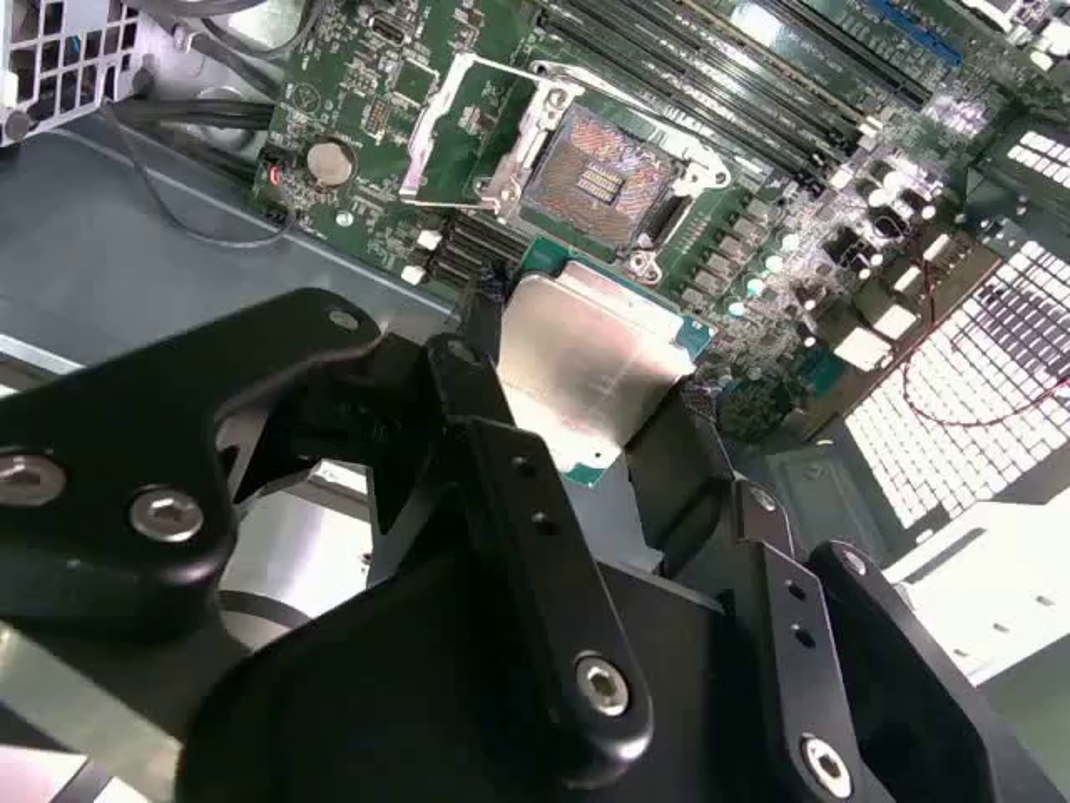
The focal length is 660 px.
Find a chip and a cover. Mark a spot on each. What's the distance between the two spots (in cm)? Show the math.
Chip: at (594, 358), depth: about 14.9 cm
Cover: at (427, 119), depth: about 23.8 cm
Gap in the image plane: about 10.6 cm
Depth gap = 23.8 - 14.9 = 8.9 cm
Total distance = sqrt(gap in the image plane^2 + depth gap^2) = sqrt(10.6^2 + 8.9^2) = 13.8 cm
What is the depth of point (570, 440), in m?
0.16
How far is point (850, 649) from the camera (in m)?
0.10
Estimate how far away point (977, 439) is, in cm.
26.1
